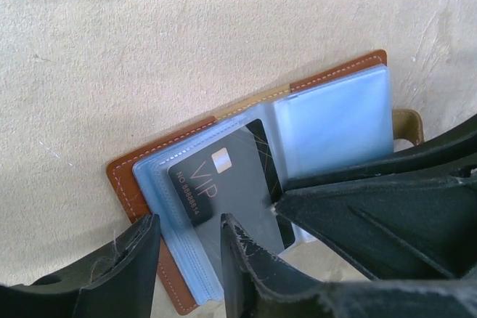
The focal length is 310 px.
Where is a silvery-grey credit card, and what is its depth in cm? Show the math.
Position in the image: (225, 182)
Opposite edges: (192, 223), (278, 181)
Span in the image = √((278 − 192)² + (223 − 181)²) = 96 px
Physical span ≈ 5.2 cm
Distance = focal length × physical span / span in the image = 310 × 5.2 / 96 = 16.8 cm
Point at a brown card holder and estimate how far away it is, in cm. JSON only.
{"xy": [407, 120], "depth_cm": 20.8}
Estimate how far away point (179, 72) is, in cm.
14.3
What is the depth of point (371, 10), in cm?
17.1
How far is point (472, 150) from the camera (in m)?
0.140
